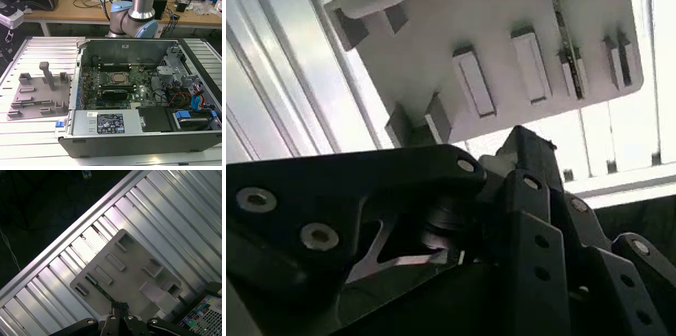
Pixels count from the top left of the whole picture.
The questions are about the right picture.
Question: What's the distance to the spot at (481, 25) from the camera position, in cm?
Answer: 32.4 cm

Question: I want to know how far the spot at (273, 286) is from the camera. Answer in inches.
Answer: 2.9 in

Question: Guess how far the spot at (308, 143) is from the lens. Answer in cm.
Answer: 40.9 cm

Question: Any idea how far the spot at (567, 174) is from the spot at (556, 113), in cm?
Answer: 7.0 cm

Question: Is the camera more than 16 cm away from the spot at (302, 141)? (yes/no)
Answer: Yes

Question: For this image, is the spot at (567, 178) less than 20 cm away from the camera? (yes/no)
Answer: No

